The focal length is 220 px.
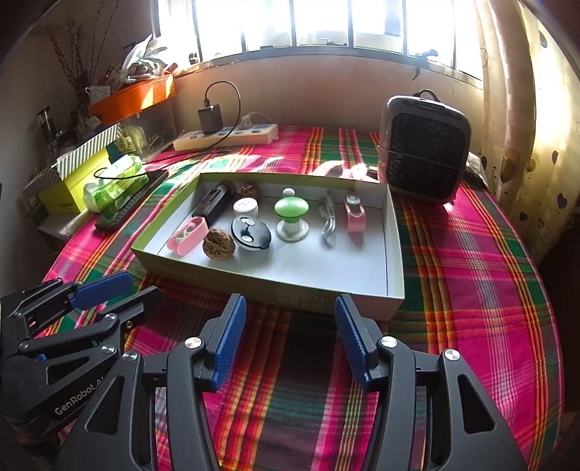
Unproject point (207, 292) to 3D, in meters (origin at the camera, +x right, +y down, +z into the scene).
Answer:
(-0.071, 0.043, 0.186)

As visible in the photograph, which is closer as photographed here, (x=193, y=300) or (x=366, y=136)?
(x=193, y=300)

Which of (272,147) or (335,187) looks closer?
(335,187)

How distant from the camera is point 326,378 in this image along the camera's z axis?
5.16 inches

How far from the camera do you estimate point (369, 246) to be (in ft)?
0.687

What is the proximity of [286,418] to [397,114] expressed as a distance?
0.988 feet

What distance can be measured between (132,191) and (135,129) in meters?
0.244

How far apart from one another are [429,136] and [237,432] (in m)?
0.326

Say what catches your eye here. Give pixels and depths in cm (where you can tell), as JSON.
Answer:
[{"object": "window", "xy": [326, 25]}, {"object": "plaid cloth", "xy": [471, 253], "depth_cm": 19.2}]

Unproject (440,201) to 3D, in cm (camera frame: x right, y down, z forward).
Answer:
(19.7, -5.5, 23.8)

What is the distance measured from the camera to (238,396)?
123 mm

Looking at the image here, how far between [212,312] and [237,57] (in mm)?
616

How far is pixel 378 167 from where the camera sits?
0.266 meters

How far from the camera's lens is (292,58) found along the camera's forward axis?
16.33 inches

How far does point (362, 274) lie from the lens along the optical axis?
0.616 ft

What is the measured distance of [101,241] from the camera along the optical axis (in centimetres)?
25.2

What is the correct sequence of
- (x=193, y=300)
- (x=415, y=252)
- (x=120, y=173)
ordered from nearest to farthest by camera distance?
(x=193, y=300)
(x=415, y=252)
(x=120, y=173)

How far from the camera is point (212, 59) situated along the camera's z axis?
0.441 meters
